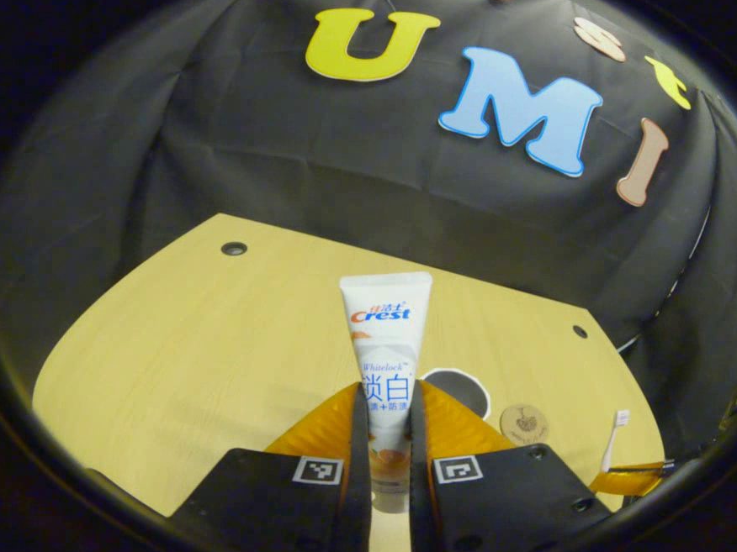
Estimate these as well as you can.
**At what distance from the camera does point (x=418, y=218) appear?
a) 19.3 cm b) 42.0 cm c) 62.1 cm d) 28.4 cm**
c)

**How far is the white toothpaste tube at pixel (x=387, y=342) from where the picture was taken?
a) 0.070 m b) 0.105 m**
b)

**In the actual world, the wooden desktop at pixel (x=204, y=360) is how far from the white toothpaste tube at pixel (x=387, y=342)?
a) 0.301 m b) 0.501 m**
a)

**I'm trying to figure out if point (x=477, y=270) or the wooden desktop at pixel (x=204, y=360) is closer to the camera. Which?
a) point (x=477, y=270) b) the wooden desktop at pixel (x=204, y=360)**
b)

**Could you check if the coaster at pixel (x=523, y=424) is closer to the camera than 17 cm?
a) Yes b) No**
b)

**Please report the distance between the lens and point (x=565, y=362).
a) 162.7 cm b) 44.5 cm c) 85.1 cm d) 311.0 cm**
b)

